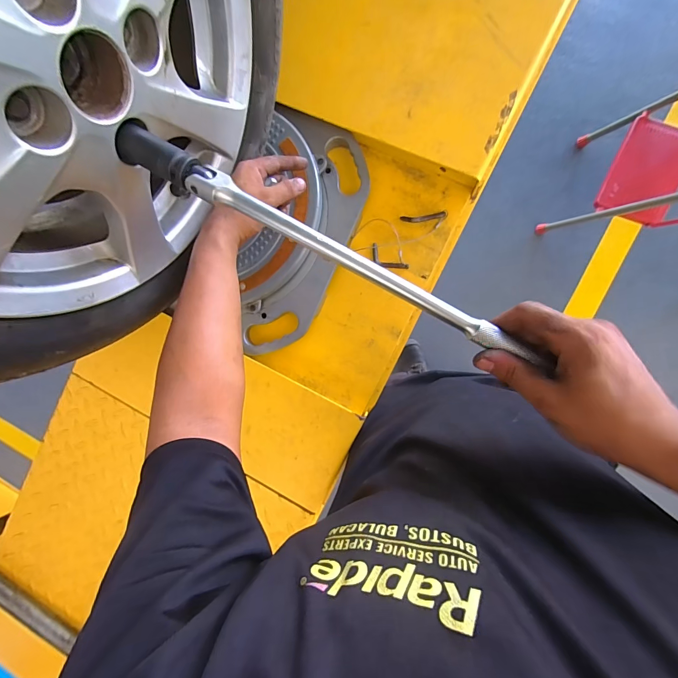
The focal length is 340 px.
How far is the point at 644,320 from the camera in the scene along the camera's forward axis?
1.179 m

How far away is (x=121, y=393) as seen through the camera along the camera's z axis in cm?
57.9

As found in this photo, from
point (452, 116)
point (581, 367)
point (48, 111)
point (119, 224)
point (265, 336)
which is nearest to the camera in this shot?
point (581, 367)

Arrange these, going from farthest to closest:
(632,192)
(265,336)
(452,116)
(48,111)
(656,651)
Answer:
1. (632,192)
2. (265,336)
3. (452,116)
4. (48,111)
5. (656,651)

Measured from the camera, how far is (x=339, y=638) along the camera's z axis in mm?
155

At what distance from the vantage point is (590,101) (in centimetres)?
120.2

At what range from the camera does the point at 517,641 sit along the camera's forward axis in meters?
0.146

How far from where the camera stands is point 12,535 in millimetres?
600

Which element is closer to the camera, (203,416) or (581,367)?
(581,367)

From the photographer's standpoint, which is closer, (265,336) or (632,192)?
(265,336)

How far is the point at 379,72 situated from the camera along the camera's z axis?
1.672 feet

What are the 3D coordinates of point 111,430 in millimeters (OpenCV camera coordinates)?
(-385, 156, 575)

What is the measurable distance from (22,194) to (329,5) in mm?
523

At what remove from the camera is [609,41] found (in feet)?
3.948

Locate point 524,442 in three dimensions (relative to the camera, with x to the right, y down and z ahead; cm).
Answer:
(16.8, 9.4, 29.9)

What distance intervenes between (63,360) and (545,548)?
16.88 inches

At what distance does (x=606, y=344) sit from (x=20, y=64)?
39.8 centimetres

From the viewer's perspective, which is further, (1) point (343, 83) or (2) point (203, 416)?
(1) point (343, 83)

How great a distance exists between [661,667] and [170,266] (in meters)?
0.494

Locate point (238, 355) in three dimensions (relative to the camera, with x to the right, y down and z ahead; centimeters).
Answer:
(-11.3, 1.9, 38.2)

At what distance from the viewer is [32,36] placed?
8.05 inches

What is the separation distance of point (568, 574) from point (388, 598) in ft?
0.342

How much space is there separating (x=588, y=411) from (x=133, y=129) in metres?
0.403
